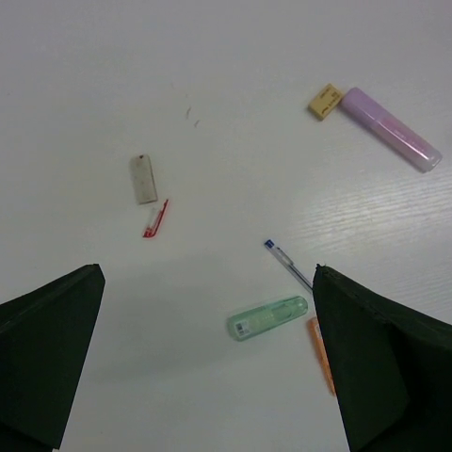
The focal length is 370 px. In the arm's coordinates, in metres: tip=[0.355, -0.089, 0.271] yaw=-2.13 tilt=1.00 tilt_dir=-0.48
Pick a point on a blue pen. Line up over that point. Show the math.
Blue pen: pixel (281, 256)
Spot straight below the gripper: (245, 273)
Gap right in the picture: about 0.039 m
Gap up in the picture: about 0.017 m
Picture right, in the arm's axes = (cos(yaw), sin(yaw)) = (cos(-2.13), sin(-2.13)) = (-0.531, -0.848)
Picture up, in the arm's axes = (-sin(yaw), cos(yaw)) = (0.848, -0.531)
Move = gap right * picture right + gap up * picture up = 0.039 * (-0.531, -0.848) + 0.017 * (0.848, -0.531) = (-0.006, -0.042) m
New position = tip + move = (0.355, -0.089) + (-0.006, -0.042) = (0.349, -0.131) m
Distance to move = sqrt((-0.006)^2 + (-0.042)^2) = 0.042 m
Lined up before moving (within 0.02 m)? 0.042 >= 0.02, so no
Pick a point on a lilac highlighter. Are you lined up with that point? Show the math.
Lilac highlighter: pixel (363, 108)
Spot straight below the gripper: (245, 273)
Gap right in the picture: about 0.130 m
Gap up in the picture: about 0.172 m
Picture right, in the arm's axes = (cos(yaw), sin(yaw)) = (cos(-2.13), sin(-2.13)) = (-0.531, -0.848)
Picture up, in the arm's axes = (-sin(yaw), cos(yaw)) = (0.848, -0.531)
Move = gap right * picture right + gap up * picture up = 0.130 * (-0.531, -0.848) + 0.172 * (0.848, -0.531) = (0.077, -0.202) m
New position = tip + move = (0.355, -0.089) + (0.077, -0.202) = (0.432, -0.291) m
Distance to move = sqrt(0.077^2 + (-0.202)^2) = 0.216 m
Lined up (within 0.02 m)? 0.216 >= 0.02, so no
